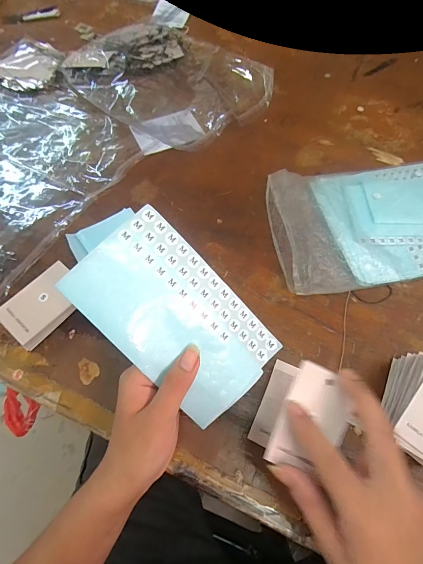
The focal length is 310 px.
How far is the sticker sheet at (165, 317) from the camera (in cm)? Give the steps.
Edges: (85, 228), (248, 391)
Physical size ≈ 17.6 cm
Size in pixels = √((248 - 85)² + (391 - 228)²) = 231 px
Distance = focal length × physical size / size in pixels = 310 × 17.6 / 231 = 23.6 cm
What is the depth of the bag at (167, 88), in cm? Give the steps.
Edges: (70, 52), (239, 120)
Physical size ≈ 28.9 cm
Size in pixels = √((239 - 70)² + (120 - 52)²) = 182 px
Distance = focal length × physical size / size in pixels = 310 × 28.9 / 182 = 49.2 cm
